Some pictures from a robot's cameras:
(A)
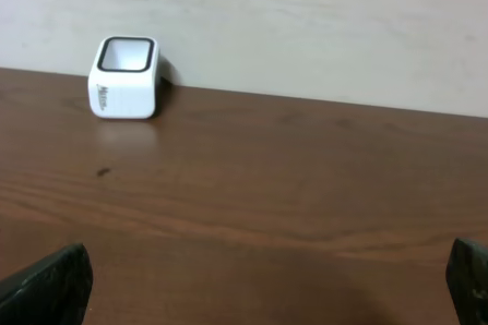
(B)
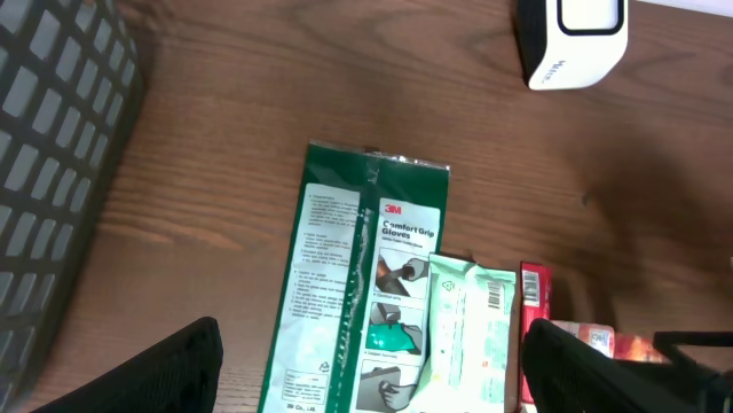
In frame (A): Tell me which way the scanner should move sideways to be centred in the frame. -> right
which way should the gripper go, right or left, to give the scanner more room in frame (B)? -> left
